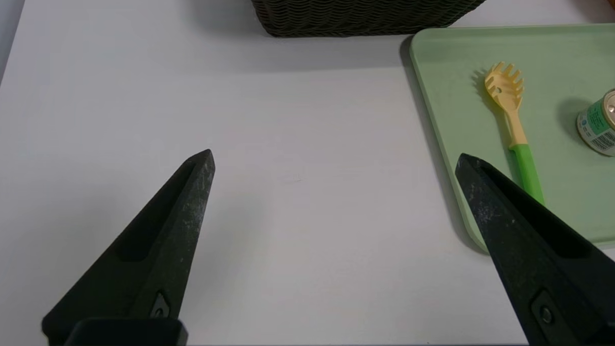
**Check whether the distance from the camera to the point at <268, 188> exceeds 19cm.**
yes

